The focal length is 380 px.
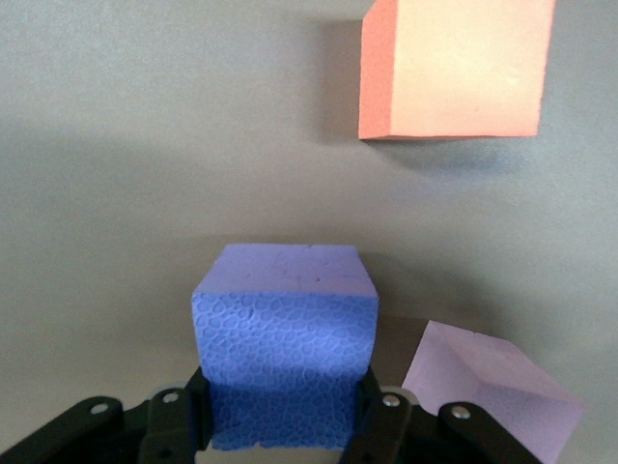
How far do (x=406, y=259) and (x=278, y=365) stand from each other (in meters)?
0.12

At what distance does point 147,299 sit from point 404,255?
150 mm

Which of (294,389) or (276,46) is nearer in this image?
(294,389)

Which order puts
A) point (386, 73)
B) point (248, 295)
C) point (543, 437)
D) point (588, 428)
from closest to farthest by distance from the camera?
point (248, 295), point (386, 73), point (543, 437), point (588, 428)

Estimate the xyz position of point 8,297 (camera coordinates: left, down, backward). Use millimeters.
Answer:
(166, 33, -203)

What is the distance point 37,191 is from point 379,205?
0.596 feet

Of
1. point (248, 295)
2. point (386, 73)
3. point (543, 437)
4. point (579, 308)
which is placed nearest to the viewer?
point (248, 295)

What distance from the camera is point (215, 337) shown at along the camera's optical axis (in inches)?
4.69

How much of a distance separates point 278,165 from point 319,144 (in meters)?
0.03

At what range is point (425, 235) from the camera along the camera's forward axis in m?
0.22

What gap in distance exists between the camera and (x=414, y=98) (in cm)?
14.3

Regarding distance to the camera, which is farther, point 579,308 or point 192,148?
point 579,308

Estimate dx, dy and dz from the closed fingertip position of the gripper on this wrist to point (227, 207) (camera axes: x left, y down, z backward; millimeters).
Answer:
(36, -78, -40)

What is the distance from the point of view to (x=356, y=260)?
14.9cm

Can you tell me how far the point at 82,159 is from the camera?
0.626ft

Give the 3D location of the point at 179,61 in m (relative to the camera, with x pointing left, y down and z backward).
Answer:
(0.066, -0.087, -0.185)

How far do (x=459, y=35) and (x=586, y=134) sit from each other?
5.09 inches

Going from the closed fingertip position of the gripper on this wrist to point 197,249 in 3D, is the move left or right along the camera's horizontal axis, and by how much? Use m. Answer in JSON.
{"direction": "left", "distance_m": 0.053}

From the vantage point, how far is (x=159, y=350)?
0.715 ft

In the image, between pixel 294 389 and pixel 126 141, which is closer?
pixel 294 389

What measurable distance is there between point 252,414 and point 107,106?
0.16 m

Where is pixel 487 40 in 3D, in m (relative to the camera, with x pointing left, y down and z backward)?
(-0.066, -0.074, -0.141)

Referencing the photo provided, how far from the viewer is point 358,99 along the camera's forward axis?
19.8cm

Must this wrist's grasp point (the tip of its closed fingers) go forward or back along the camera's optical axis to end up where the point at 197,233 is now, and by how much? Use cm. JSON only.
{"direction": "forward", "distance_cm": 4.1}

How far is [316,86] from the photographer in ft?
0.64

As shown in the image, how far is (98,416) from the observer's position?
0.340ft

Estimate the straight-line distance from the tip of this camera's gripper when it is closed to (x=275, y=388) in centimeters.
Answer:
4.2
